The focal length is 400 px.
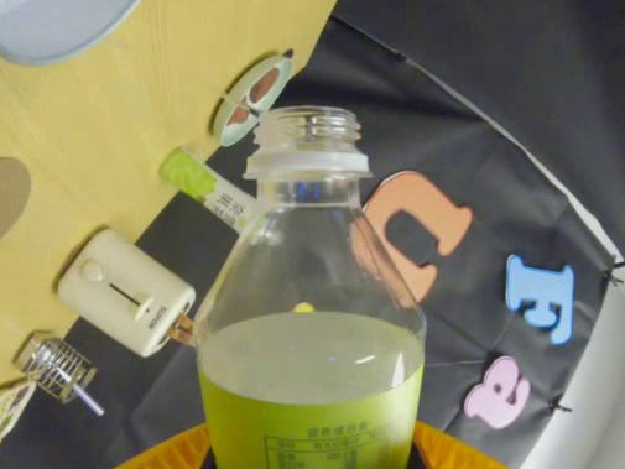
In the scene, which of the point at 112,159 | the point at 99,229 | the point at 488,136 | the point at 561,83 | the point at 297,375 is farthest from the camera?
the point at 488,136

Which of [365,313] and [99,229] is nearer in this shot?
[365,313]

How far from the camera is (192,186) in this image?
0.552 metres

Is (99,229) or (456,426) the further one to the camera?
(456,426)

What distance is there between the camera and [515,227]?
109.4 centimetres

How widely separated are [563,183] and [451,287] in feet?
2.024

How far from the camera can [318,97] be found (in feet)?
3.047

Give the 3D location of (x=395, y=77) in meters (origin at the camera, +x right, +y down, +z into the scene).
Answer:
(0.223, -0.495, 0.996)

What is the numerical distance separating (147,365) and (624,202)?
1.520 metres

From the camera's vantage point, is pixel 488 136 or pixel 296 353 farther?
pixel 488 136

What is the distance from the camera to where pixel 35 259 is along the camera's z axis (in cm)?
38.2

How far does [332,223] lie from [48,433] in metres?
0.911

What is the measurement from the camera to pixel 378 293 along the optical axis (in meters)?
0.096

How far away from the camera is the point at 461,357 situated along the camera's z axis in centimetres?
97.7

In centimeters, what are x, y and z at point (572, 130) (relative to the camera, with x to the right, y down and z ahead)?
(76.5, -36.9, 96.1)

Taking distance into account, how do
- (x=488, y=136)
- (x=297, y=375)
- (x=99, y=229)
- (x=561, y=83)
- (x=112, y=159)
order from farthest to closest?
(x=488, y=136) > (x=561, y=83) > (x=99, y=229) > (x=112, y=159) > (x=297, y=375)

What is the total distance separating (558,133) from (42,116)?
4.027 ft

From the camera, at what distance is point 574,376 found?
117.6 cm

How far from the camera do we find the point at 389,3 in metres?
0.867

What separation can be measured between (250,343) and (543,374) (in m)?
1.337

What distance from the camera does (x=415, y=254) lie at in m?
0.968

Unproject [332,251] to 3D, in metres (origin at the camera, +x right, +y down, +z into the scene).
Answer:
(0.005, 0.005, 0.097)

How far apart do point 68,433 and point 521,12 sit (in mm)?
1528
